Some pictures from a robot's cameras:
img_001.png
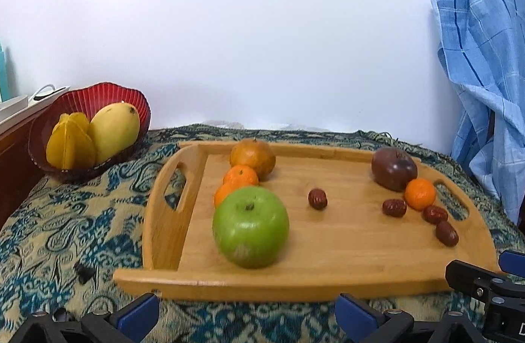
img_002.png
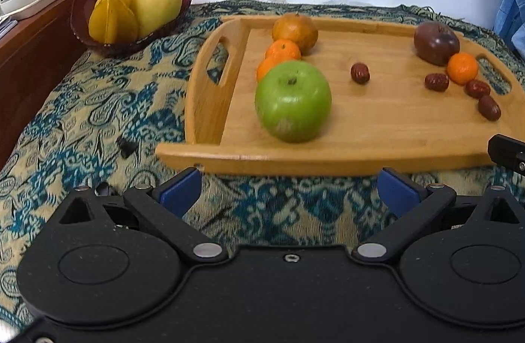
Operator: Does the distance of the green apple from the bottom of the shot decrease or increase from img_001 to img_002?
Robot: increase
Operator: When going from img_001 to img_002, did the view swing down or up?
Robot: down
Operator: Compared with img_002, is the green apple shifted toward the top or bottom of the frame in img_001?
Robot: bottom
